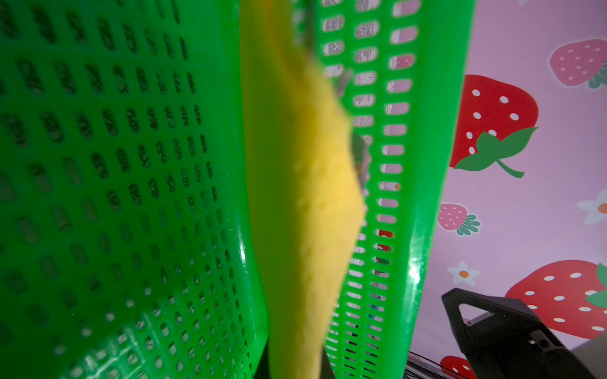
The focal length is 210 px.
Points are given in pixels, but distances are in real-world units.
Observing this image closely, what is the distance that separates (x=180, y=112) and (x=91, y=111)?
0.03m

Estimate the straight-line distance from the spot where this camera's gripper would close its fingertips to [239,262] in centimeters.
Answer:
5.4

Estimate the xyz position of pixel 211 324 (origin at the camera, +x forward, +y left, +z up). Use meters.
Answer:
(0.121, 0.048, -0.067)

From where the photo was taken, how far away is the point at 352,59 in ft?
0.25

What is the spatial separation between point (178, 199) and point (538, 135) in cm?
60.9

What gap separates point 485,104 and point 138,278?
0.61m

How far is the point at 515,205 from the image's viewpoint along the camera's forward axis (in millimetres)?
444

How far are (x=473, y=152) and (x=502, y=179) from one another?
2.97 inches

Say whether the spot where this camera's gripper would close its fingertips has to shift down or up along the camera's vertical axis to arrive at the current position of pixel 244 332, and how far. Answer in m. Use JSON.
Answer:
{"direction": "down", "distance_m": 0.036}

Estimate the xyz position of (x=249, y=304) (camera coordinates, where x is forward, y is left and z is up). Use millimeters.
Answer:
(148, 32, -69)

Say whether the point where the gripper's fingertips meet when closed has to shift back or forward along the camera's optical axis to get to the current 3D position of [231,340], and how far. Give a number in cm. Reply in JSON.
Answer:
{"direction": "forward", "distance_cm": 4.3}

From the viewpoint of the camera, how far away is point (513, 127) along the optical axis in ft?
1.37

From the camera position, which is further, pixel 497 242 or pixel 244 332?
pixel 497 242

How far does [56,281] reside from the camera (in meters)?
0.07

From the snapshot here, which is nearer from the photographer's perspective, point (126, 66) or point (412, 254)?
point (126, 66)

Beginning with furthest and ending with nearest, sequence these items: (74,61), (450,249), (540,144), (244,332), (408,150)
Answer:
(450,249) → (540,144) → (244,332) → (408,150) → (74,61)

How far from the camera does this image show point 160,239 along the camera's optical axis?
9.1cm

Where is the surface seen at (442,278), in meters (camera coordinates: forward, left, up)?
(0.565, -0.394, -0.198)

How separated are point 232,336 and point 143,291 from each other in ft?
0.24

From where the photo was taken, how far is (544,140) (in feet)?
1.31

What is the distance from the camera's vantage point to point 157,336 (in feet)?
0.32

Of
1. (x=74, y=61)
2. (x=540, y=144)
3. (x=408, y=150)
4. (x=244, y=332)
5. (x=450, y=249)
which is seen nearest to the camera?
(x=74, y=61)

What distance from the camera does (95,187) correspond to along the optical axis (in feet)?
0.23

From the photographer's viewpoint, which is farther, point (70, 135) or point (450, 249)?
point (450, 249)

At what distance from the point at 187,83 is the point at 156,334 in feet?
0.34

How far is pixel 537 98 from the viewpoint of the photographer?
1.282 ft

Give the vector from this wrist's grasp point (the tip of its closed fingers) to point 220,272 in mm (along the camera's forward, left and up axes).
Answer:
(27, 42, 12)
